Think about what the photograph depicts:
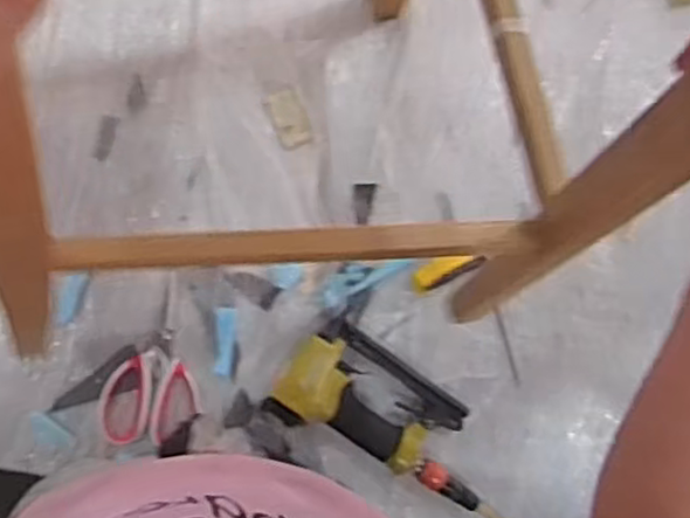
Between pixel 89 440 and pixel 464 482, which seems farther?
pixel 464 482

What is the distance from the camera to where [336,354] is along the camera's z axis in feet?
2.854

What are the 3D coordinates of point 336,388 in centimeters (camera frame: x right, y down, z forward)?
(-0.9, 13.6, 87.2)

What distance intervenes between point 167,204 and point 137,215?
0.112 feet

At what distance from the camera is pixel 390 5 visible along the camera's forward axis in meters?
0.943

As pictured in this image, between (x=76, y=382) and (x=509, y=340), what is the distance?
0.474m

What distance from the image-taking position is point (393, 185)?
922 mm

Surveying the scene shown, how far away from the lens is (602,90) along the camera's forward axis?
0.997 meters

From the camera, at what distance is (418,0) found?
94.1 centimetres

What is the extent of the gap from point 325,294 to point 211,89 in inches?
9.62

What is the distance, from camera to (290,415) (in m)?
0.871

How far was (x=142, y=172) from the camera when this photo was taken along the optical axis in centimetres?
87.5

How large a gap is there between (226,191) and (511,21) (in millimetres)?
345

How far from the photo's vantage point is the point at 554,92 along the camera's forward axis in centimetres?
99.8

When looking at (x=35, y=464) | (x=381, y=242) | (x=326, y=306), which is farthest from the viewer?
(x=326, y=306)

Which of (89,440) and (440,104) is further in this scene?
(440,104)

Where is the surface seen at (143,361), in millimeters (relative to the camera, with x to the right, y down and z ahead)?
(-209, 106, 851)

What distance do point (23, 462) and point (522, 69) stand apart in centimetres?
59.6

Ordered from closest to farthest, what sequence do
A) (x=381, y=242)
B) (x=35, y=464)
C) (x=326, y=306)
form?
(x=381, y=242) < (x=35, y=464) < (x=326, y=306)

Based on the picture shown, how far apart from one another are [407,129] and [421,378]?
0.271 meters

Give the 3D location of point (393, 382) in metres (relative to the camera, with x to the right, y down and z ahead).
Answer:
(0.053, 0.135, 0.909)

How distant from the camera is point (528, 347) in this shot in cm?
95.3
